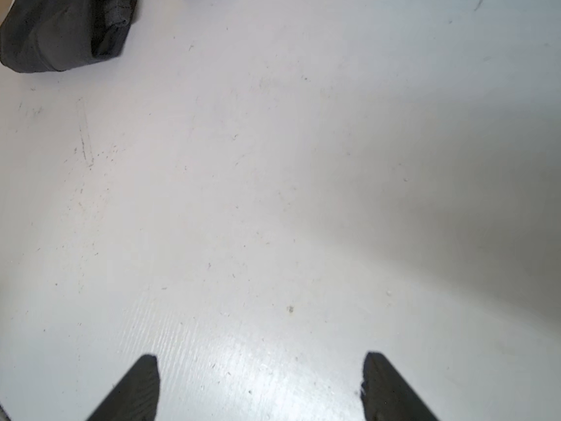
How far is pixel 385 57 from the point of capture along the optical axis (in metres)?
0.217

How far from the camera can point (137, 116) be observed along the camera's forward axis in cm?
30.8

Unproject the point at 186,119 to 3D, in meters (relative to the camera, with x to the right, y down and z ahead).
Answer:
(-0.083, -0.075, 0.281)

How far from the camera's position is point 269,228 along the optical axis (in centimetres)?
23.5

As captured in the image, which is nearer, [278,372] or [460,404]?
[460,404]

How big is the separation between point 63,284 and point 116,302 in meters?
0.080

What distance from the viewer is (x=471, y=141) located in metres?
0.191

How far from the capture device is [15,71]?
40.5 cm

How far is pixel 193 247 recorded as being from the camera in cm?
26.0

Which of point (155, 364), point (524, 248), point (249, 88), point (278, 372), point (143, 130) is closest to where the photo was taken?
point (155, 364)

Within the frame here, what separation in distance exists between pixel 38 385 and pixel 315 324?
11.45 inches

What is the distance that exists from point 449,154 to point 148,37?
0.963ft

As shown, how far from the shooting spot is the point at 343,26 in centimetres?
23.2

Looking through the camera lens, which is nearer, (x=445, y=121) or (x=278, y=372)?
(x=445, y=121)

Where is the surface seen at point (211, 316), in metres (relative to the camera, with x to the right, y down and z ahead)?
(-0.052, 0.072, 0.245)

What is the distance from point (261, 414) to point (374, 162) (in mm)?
167

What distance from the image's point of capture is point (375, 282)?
0.203 metres

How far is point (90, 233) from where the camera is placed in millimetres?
312

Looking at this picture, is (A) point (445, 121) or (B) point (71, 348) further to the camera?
(B) point (71, 348)

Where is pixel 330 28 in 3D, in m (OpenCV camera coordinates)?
(0.036, -0.125, 0.236)

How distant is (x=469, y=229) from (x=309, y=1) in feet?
0.613

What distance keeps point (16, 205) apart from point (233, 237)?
31.3 cm

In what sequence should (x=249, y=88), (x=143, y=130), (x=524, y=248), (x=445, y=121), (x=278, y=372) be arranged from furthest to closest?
(x=143, y=130) > (x=249, y=88) > (x=278, y=372) > (x=445, y=121) > (x=524, y=248)
